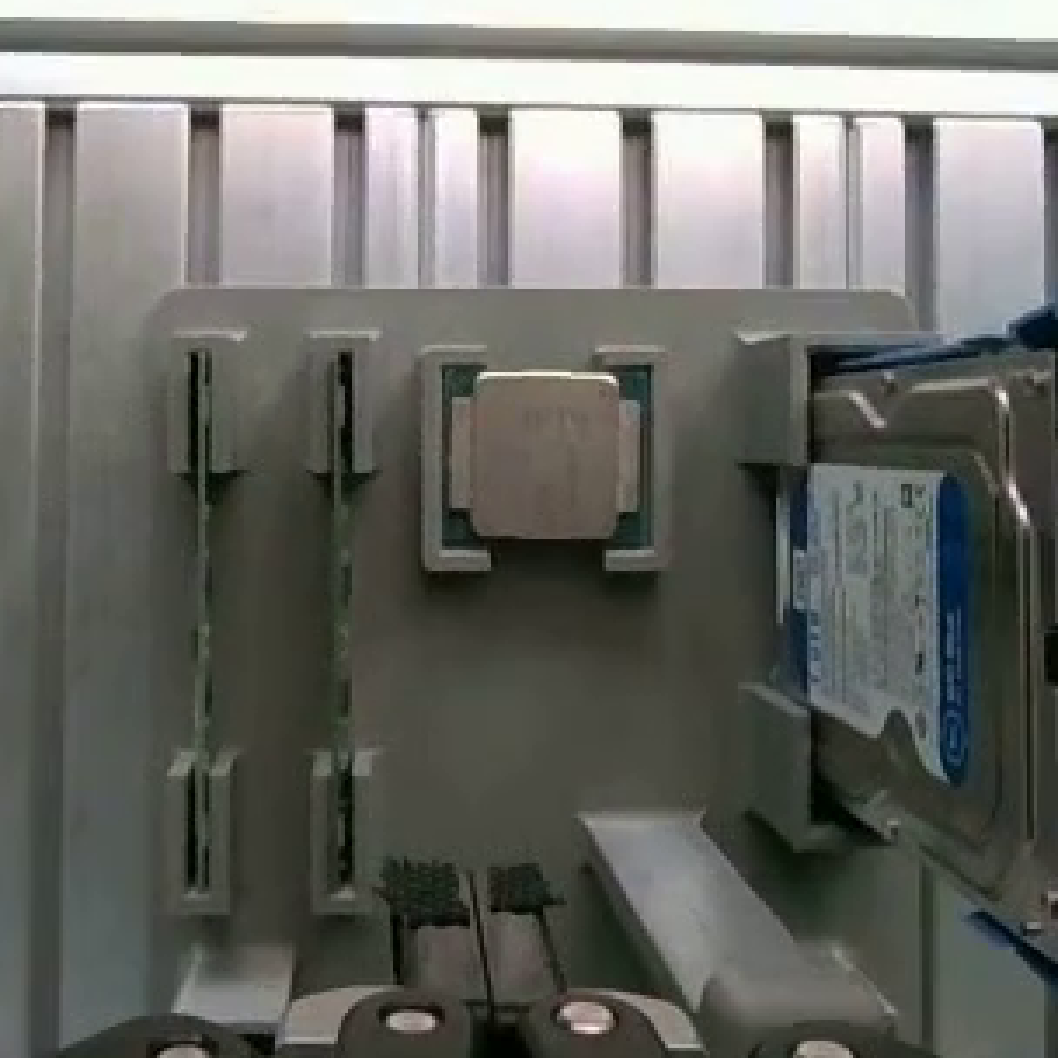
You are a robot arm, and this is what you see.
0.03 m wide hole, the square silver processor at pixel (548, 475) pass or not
nope

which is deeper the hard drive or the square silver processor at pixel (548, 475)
Looks like the square silver processor.

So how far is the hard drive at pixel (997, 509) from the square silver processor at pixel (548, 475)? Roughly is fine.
Straight line: 0.13 m.

